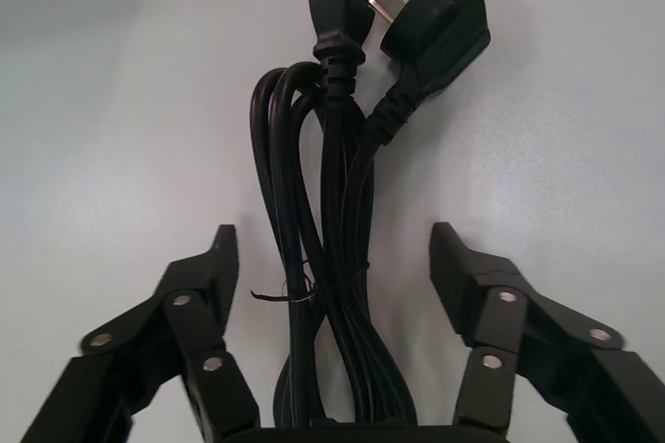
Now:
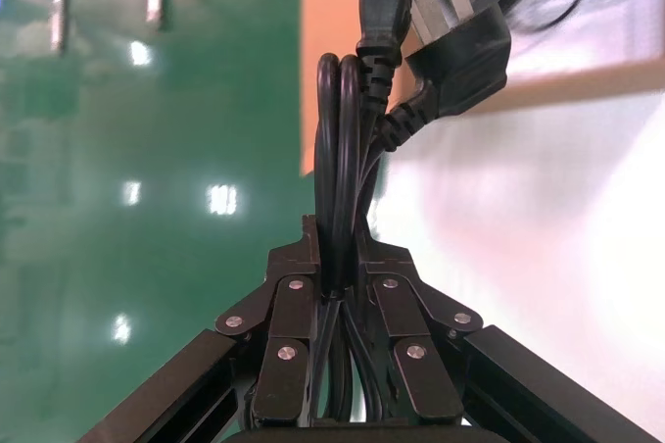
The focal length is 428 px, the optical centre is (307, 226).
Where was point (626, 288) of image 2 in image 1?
[144, 196]
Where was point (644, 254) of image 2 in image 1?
[160, 137]
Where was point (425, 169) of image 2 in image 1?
out of view
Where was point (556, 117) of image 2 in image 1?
out of view
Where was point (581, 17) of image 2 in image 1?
out of view
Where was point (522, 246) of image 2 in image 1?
[4, 150]
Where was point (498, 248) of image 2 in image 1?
out of view
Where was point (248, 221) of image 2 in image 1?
out of view
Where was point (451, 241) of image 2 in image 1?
out of view
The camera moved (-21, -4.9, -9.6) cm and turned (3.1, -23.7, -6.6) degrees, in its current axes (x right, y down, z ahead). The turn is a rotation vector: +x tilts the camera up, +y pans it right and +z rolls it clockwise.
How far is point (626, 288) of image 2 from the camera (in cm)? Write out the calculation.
In image 1: (144, 196)
Lens distortion: small
With the camera's turn undone = (144, 196) rotated by (-3.1, 23.7, 6.6) degrees = (331, 213)
Parallax in x = 331 − 626 = -295 px
Pixels from centre = 331 − 307 = 24 px
Depth = (focal length × move right − pixels from centre × move ahead) / parallax = (428 × (-21) − 24 × (-9.6)) / (-295) = (-8988 − (-230.4)) / (-295) = -8757.6 / (-295) = 29.7 cm
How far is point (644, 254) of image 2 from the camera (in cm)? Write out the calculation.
In image 1: (160, 137)
Lens distortion: small
With the camera's turn undone = (160, 137) rotated by (-3.1, 23.7, 6.6) degrees = (352, 159)
Parallax in x = 352 − 644 = -292 px
Pixels from centre = 352 − 307 = 45 px
Depth = (focal length × move right − pixels from centre × move ahead) / parallax = (428 × (-21) − 45 × (-9.6)) / (-292) = (-8988 − (-432)) / (-292) = -8556 / (-292) = 29.3 cm
